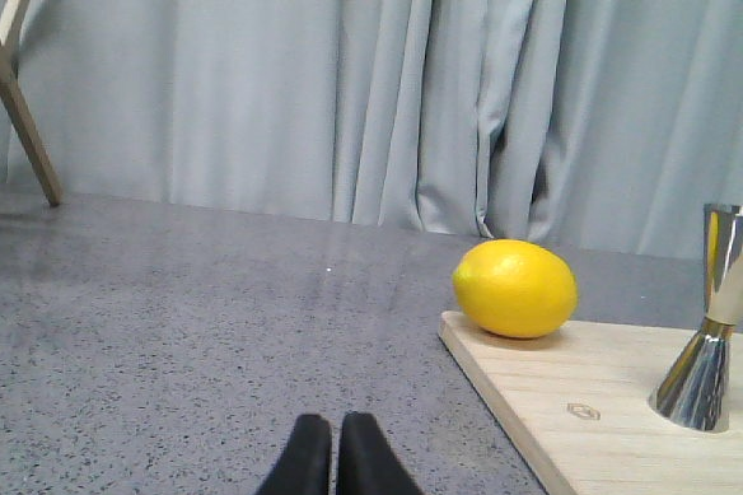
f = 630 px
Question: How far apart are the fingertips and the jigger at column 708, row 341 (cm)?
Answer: 29.6 centimetres

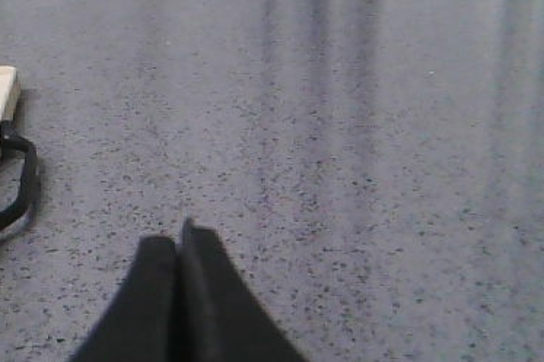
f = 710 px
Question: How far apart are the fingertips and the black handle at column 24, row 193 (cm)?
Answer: 21.0 centimetres

